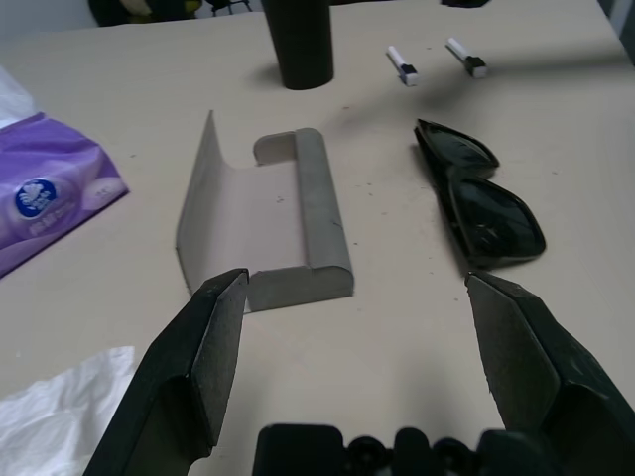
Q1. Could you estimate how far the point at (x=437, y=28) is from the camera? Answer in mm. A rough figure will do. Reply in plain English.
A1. The depth is 519 millimeters.

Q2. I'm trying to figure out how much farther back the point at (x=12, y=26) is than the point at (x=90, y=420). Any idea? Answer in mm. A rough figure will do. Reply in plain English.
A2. By about 1120 millimeters.

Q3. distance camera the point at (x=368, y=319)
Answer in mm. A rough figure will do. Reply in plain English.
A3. Roughly 196 millimeters from the viewpoint.

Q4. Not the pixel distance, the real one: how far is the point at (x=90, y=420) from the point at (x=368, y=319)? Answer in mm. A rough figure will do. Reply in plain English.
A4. The distance is about 138 millimeters.

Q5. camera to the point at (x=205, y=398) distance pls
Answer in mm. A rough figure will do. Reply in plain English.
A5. I'd say 83 millimeters.

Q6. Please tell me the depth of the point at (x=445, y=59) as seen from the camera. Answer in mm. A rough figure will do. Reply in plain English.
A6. Somewhere near 433 millimeters.

